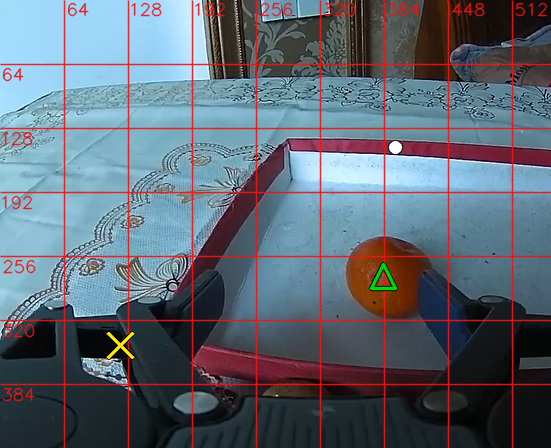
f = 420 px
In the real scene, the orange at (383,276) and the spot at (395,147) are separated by 14.1 cm, point to point.
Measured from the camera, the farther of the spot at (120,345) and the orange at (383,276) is the orange at (383,276).
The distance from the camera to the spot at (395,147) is 30.1 cm.
